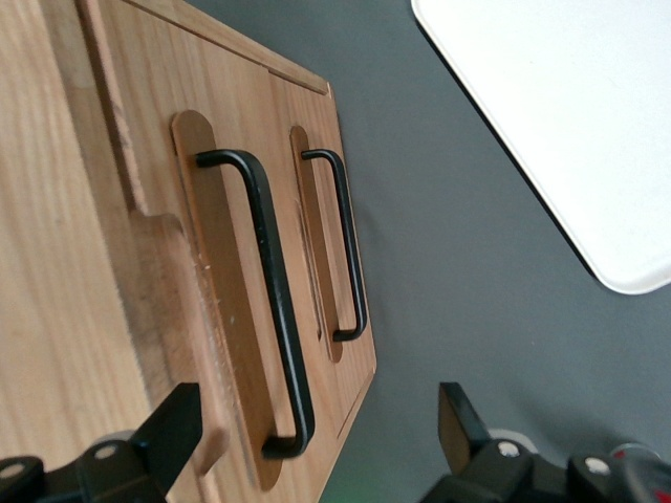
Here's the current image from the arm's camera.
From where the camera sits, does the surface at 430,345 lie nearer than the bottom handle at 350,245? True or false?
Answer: False
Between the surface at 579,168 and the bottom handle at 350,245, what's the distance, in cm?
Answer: 24.0 cm
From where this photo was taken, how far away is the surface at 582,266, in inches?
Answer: 16.3 in
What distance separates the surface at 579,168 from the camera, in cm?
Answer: 39.3 cm
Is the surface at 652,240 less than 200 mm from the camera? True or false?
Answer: False
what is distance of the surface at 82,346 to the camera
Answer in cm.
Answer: 16.6 cm
